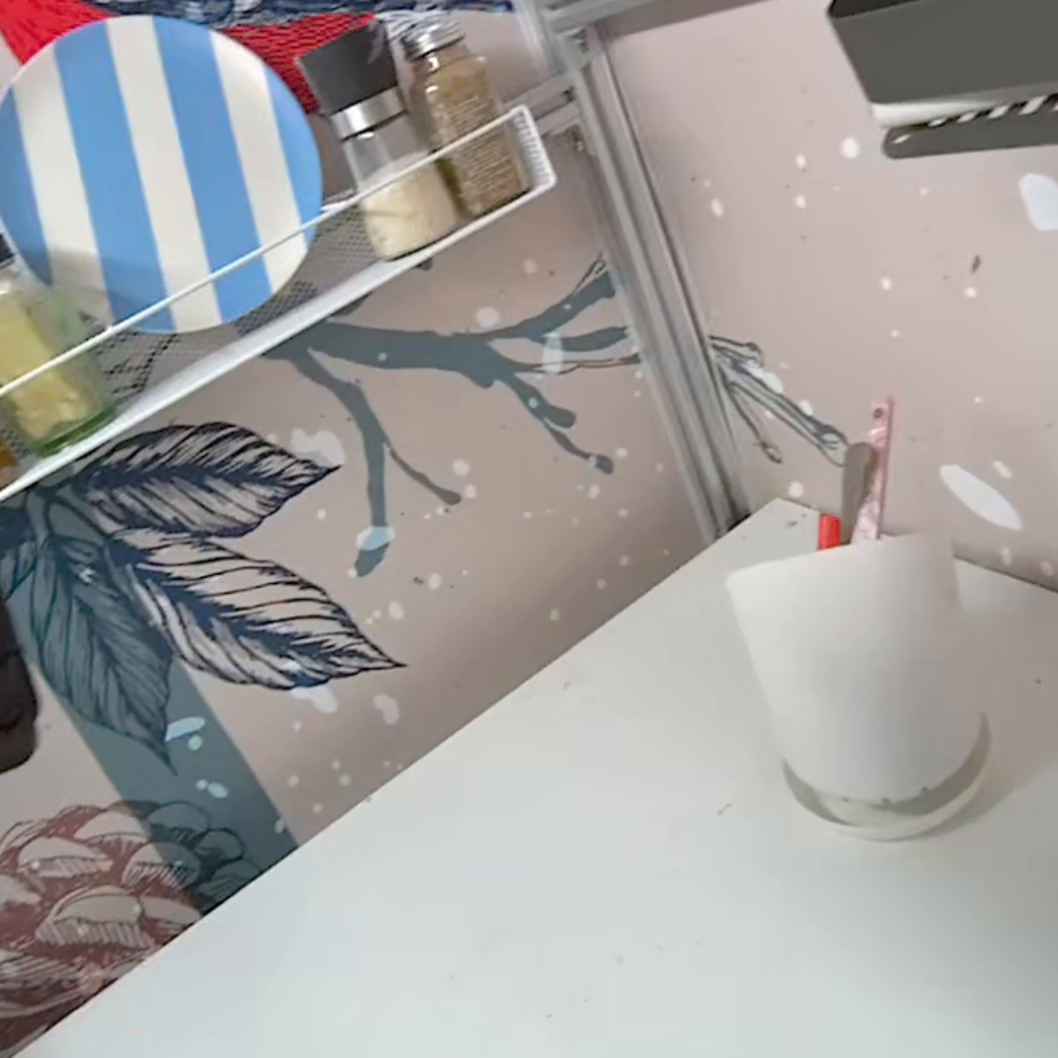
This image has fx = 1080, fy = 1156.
Q1. how wide is the white cup, more than 2.6 inches?
A1. Yep

Q2. What's the distance to the white cup from the camera position? Report lengths in inches. Digits only.
A2. 20.4

